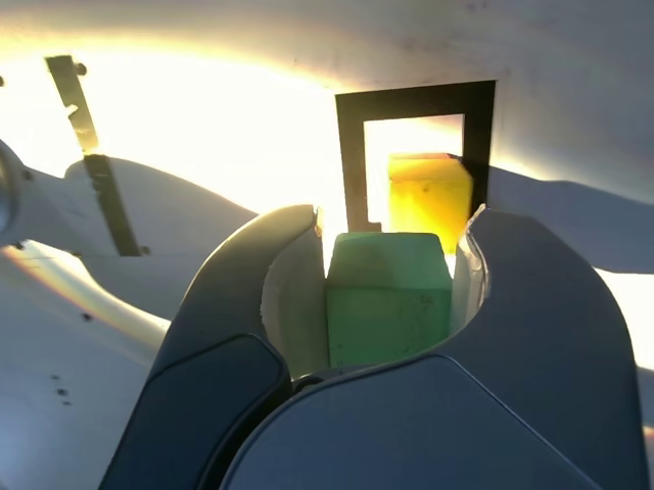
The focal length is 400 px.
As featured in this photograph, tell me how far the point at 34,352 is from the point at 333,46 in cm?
40.3

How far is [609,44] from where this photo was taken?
0.729 ft

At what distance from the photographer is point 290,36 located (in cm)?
23.9

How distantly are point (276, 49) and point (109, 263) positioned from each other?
0.221 metres

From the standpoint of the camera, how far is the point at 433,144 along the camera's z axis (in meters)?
0.257

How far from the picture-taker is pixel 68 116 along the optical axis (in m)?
0.280

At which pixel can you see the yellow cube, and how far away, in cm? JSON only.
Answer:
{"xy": [429, 194], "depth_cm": 19.0}

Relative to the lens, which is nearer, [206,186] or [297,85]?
[297,85]

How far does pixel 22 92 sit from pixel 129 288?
164 mm

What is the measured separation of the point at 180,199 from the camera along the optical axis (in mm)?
298

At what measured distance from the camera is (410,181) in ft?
0.622

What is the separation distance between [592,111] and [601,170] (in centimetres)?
3.9

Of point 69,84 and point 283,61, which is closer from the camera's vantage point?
point 283,61

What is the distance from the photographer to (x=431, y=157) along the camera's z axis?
24.6cm

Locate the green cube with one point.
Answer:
(388, 296)

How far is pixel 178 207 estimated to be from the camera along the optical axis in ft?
0.987

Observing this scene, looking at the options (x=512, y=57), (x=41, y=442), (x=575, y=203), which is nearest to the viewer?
(x=512, y=57)

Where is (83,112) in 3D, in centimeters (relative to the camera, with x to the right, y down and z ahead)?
(-16.9, -9.3, 27.7)

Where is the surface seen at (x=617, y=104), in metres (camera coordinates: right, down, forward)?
(0.175, -0.084, 0.235)
